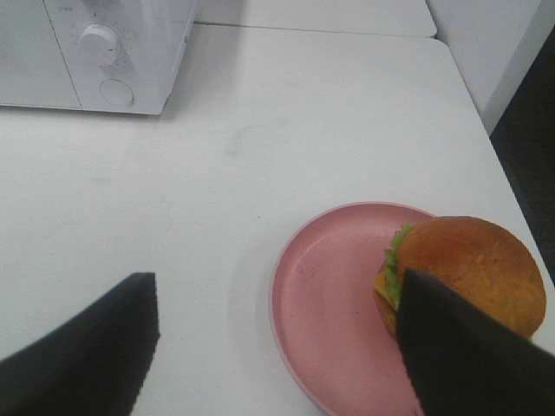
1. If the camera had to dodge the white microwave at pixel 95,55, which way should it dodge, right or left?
Right
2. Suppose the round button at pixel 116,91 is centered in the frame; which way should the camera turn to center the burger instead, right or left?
Right
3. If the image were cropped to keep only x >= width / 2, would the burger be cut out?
No
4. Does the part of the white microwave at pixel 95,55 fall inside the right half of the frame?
No
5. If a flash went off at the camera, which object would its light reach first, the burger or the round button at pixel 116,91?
The burger
